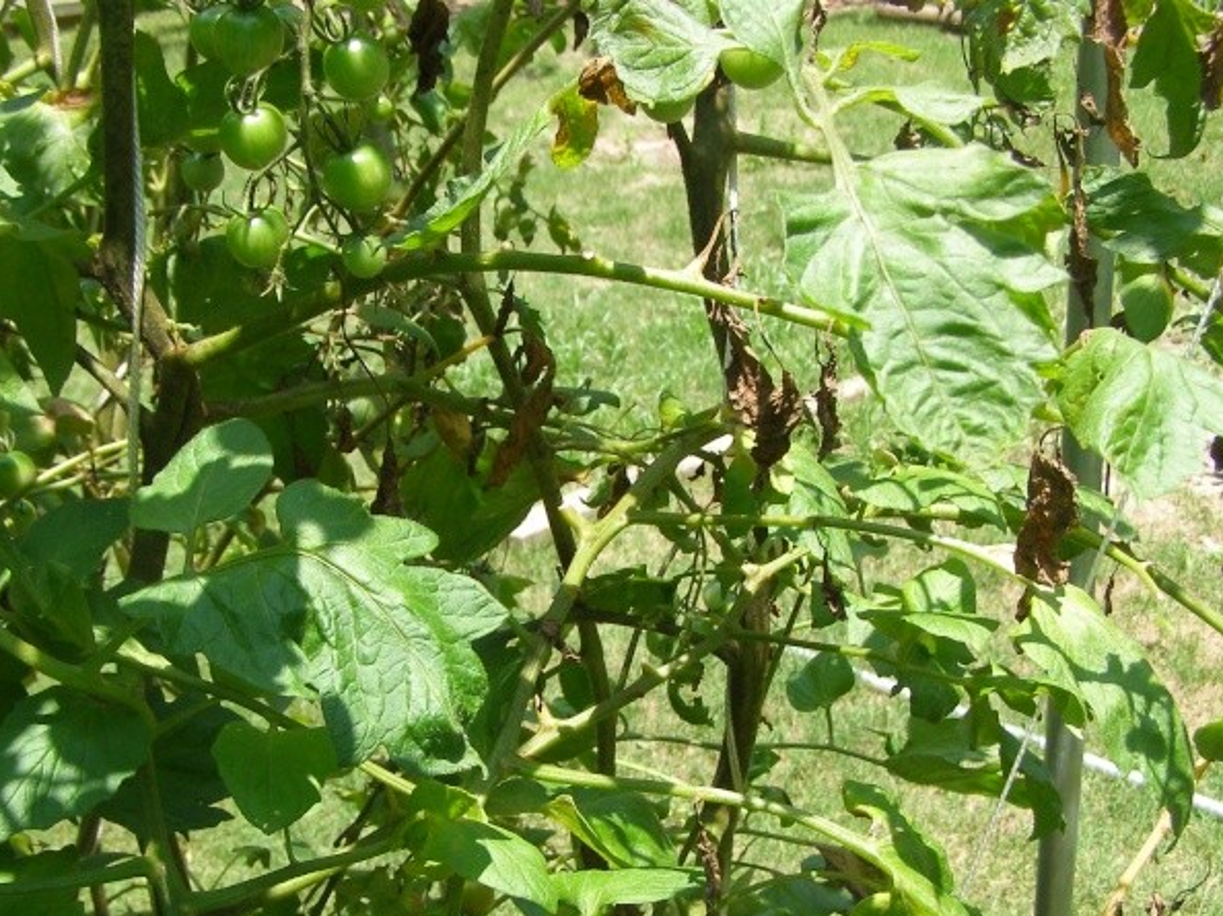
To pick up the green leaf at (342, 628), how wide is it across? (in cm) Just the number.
8.5
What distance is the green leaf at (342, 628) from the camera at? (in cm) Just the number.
105.8
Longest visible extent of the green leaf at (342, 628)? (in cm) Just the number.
13.8
